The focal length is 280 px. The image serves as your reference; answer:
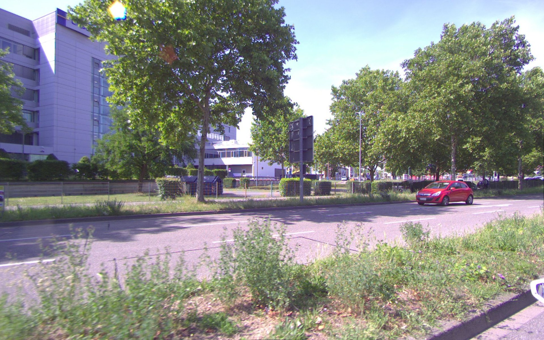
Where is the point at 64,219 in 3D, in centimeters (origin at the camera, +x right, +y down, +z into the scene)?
(-748, 162, 995)

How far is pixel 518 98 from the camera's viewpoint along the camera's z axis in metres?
23.9

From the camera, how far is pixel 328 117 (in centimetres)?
3546

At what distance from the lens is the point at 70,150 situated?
5069 cm

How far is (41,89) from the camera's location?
49.4 metres

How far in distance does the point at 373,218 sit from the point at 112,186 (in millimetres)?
29033

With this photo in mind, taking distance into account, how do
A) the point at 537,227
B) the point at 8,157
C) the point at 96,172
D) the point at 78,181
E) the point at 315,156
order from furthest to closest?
the point at 315,156, the point at 96,172, the point at 78,181, the point at 8,157, the point at 537,227

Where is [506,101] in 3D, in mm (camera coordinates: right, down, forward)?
(19369, -5681, 23245)

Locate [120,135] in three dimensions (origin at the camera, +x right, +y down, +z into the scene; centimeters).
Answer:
(-1536, -356, 2790)

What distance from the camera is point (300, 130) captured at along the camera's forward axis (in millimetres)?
17416

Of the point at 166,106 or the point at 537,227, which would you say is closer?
the point at 537,227

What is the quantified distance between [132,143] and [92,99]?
39.1m

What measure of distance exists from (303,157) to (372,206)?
4931mm

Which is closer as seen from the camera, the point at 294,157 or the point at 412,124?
the point at 294,157

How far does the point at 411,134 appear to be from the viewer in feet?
85.6

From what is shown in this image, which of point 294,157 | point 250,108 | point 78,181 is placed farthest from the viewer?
point 78,181

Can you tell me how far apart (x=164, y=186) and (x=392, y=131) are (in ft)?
68.0

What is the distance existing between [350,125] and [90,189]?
93.8ft

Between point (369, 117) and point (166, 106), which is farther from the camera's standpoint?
point (369, 117)

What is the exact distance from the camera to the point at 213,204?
518 inches

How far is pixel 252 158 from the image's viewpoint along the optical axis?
7459cm

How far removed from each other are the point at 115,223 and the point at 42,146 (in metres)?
50.7

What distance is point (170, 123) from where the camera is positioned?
16.9m
